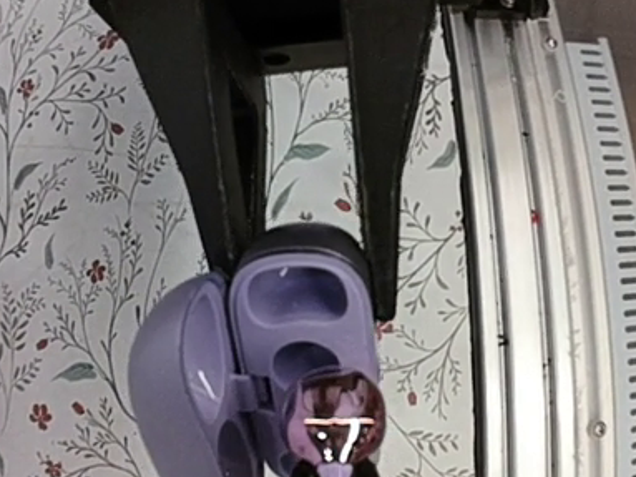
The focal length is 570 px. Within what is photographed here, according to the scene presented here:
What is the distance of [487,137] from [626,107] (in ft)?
0.387

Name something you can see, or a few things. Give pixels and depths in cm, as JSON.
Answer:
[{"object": "metal rail", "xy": [537, 303], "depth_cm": 34.1}]

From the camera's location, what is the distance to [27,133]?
38.1 centimetres

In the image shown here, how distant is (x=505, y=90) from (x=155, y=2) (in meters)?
0.324

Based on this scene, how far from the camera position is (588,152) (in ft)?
1.195

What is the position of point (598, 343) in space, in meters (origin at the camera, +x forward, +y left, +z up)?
(0.333, -0.180, -0.070)

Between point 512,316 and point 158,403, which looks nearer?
point 158,403

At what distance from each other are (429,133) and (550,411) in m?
0.198

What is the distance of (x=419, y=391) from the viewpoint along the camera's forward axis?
33.2cm

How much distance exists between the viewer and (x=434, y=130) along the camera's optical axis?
37.2cm

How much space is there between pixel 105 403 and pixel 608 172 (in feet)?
1.217

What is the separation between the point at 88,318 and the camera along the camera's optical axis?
347 mm

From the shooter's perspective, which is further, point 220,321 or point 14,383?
point 14,383

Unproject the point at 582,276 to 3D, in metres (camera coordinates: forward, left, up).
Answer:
(0.344, -0.172, -0.027)

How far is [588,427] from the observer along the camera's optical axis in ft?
1.048

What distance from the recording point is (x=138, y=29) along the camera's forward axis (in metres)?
0.107

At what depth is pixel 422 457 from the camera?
12.67 inches
